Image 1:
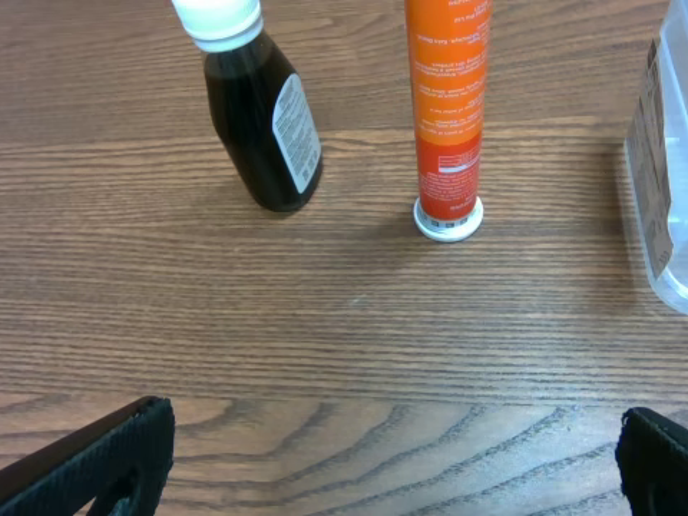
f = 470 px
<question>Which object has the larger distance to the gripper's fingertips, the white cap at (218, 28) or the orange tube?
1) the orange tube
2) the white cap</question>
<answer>2</answer>
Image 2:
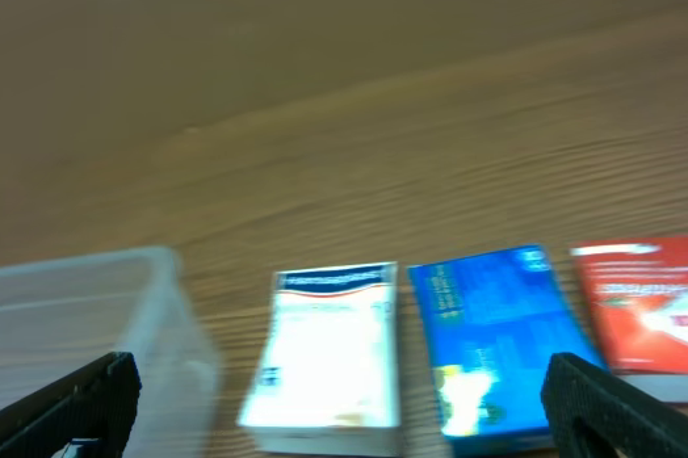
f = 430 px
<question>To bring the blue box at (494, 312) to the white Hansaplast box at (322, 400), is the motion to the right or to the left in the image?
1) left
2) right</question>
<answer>1</answer>
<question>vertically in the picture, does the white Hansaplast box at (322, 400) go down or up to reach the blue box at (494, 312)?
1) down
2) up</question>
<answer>2</answer>
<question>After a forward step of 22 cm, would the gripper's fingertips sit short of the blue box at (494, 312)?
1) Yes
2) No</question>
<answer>2</answer>
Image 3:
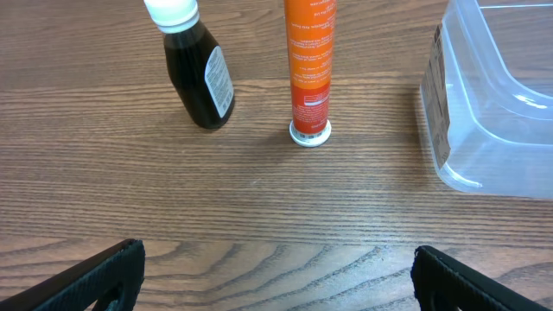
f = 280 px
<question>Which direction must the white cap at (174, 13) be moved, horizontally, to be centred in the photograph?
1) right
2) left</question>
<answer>1</answer>
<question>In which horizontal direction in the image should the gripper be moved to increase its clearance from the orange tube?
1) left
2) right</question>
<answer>1</answer>
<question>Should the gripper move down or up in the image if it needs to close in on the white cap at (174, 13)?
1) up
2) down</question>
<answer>1</answer>
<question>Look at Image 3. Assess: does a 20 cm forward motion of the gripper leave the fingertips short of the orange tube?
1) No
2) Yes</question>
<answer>1</answer>
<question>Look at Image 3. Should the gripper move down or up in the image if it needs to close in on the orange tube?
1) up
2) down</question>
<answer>1</answer>
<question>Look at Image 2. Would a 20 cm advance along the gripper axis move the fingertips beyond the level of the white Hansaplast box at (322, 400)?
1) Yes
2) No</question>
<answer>1</answer>
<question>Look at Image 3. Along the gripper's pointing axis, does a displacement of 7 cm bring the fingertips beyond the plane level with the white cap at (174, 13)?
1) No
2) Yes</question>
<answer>1</answer>
